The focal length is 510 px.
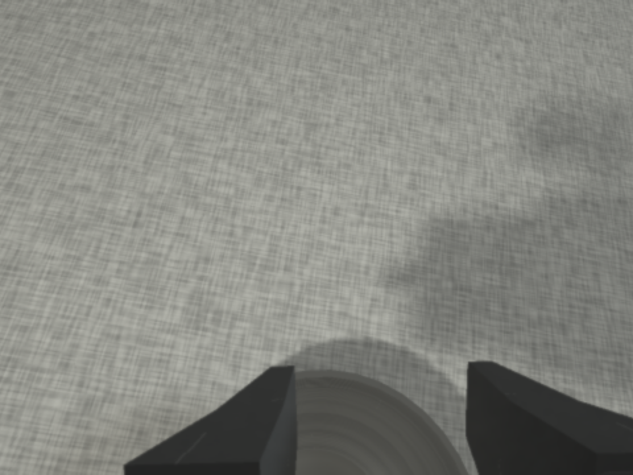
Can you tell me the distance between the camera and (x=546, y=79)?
14.65 inches

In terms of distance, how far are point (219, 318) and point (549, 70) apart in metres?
0.303

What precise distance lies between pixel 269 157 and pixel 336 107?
6.1 cm

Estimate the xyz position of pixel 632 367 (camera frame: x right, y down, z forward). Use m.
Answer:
(0.177, 0.073, 0.279)

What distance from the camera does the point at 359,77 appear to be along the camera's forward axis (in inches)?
13.63

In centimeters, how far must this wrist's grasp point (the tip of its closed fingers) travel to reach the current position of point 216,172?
21.4

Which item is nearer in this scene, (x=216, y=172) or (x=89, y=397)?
(x=89, y=397)

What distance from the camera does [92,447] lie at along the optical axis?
8.89 inches

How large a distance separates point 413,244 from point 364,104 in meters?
0.104

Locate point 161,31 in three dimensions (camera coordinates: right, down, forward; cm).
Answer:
(-10.3, -13.7, 33.9)

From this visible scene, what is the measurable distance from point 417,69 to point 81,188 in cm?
23.3

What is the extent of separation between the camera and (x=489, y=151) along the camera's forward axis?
1.095 feet

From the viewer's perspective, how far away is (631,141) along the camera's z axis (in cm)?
35.6

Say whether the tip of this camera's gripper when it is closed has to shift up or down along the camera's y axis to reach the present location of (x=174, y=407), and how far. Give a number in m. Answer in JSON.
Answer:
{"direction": "down", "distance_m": 0.044}

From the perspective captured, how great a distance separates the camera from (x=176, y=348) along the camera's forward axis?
24.9 centimetres

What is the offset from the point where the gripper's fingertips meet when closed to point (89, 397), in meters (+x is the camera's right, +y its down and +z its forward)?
(-0.118, 0.038, 0.125)

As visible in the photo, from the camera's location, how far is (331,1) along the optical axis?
1.233 ft

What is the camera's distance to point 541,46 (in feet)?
1.272

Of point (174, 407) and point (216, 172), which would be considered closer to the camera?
point (174, 407)

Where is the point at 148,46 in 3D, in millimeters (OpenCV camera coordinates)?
(-109, -124, 332)

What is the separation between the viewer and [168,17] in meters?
0.345

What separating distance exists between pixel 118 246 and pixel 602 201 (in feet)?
0.981

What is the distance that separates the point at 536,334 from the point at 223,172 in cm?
20.0
